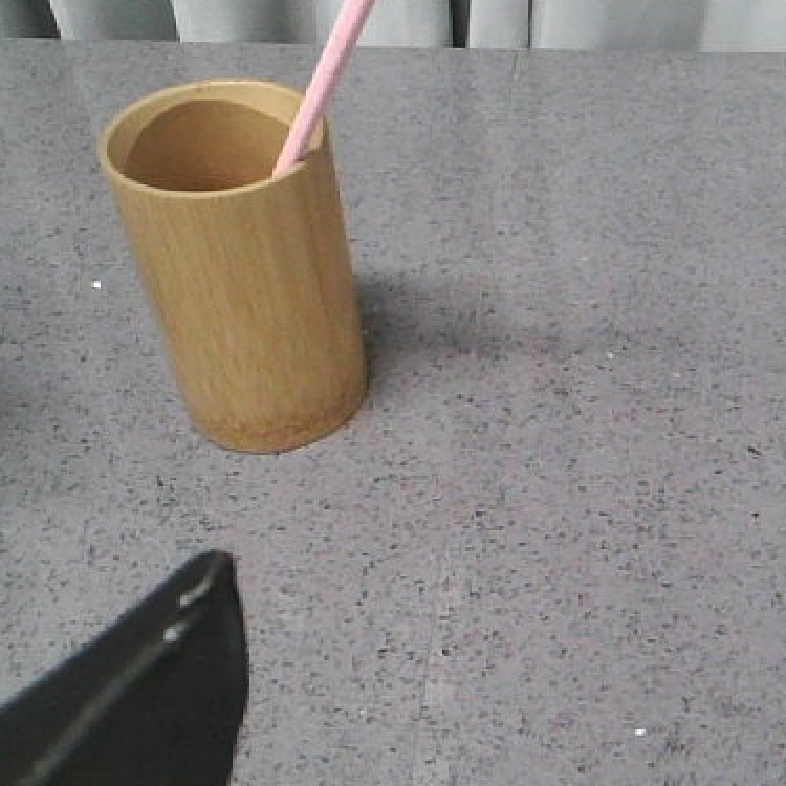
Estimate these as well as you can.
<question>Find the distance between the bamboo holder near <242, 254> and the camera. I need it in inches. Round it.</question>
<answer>About 14 in.</answer>
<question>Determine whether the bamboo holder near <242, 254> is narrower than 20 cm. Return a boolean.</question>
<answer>True</answer>
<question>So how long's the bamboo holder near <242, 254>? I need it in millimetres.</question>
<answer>About 146 mm.</answer>
